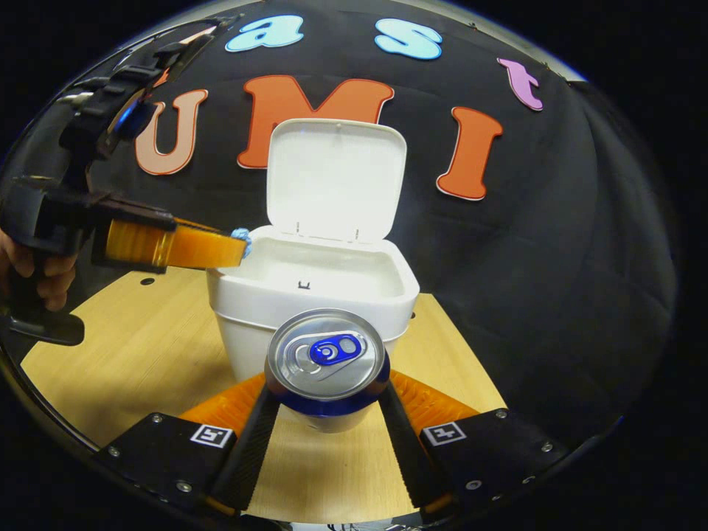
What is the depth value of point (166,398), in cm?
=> Around 23.9 cm
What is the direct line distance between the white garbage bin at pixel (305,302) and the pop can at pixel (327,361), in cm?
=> Around 8.3 cm
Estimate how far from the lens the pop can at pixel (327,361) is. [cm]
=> Around 10.1 cm
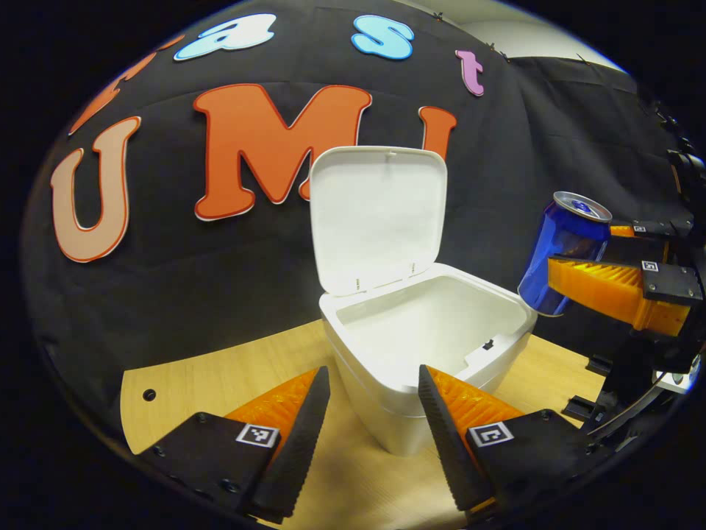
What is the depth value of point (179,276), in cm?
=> Around 38.9 cm
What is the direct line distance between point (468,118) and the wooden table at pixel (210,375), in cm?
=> Around 103.3 cm
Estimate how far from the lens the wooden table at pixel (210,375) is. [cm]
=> Around 43.1 cm
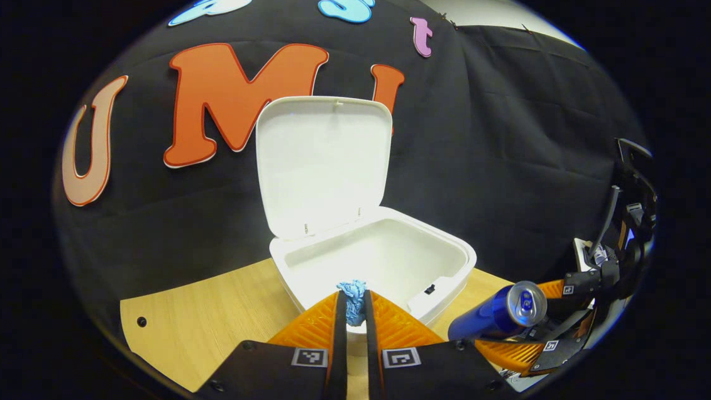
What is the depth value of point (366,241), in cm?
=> Around 31.9 cm
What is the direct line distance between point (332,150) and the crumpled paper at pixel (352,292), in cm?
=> Around 17.8 cm
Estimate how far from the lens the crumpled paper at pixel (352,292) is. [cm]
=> Around 13.5 cm
